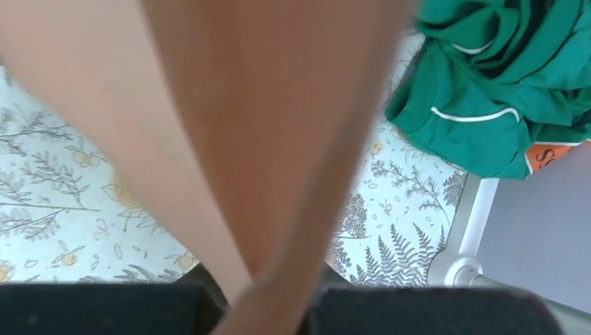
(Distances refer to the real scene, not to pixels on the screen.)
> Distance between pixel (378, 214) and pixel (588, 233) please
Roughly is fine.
232 mm.
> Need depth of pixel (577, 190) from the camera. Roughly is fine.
482 mm.
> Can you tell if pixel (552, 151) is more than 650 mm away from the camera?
No.
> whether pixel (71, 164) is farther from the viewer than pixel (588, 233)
No.
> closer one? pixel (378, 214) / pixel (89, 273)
Pixel (89, 273).
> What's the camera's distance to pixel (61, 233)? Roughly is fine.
298 mm.
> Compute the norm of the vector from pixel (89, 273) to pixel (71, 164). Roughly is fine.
85 mm.
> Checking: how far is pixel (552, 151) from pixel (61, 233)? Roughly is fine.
491 mm.
